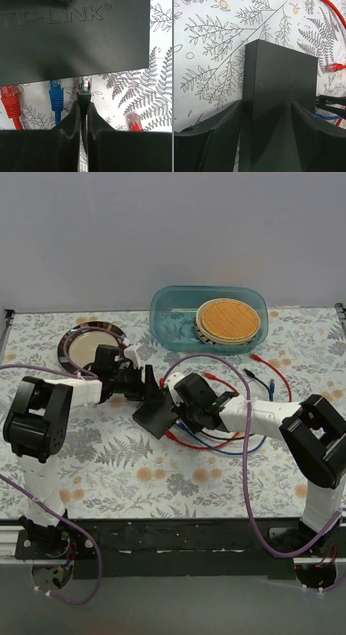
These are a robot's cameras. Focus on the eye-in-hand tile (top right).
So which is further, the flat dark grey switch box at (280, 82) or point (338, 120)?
point (338, 120)

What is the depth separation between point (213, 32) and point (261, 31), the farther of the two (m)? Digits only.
0.030

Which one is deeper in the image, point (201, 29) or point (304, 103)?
point (304, 103)

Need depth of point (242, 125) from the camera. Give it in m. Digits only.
0.151

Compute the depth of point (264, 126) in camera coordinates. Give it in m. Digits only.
0.141

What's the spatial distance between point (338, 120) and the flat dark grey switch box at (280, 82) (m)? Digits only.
0.193

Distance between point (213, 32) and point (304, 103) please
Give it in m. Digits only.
0.131

